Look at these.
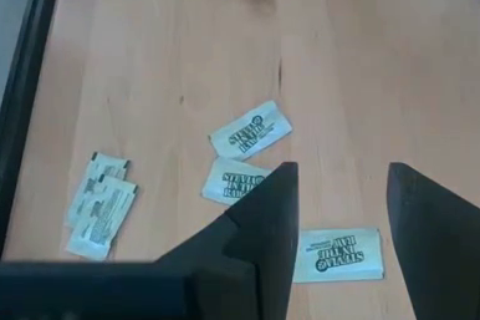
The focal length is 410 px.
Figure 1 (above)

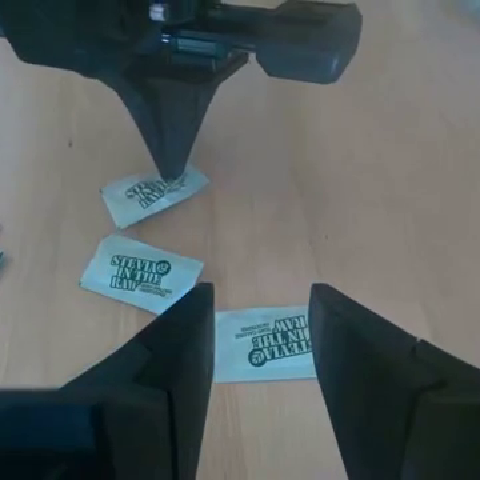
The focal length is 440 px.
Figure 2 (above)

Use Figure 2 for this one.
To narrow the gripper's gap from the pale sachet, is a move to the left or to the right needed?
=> Left.
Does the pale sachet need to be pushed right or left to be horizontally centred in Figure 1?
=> Left.
